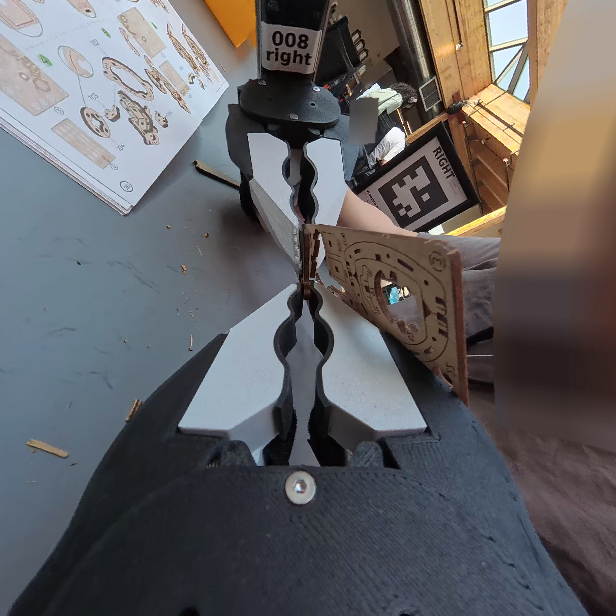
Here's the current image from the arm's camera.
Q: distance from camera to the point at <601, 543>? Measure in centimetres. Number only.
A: 18.5
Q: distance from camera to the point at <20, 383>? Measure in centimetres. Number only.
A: 9.1
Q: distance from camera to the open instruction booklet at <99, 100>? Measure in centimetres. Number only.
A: 15.0
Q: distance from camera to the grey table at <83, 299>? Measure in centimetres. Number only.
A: 11.6
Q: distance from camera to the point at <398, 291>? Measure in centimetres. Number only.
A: 39.0
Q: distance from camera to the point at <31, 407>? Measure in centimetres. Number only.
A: 9.1
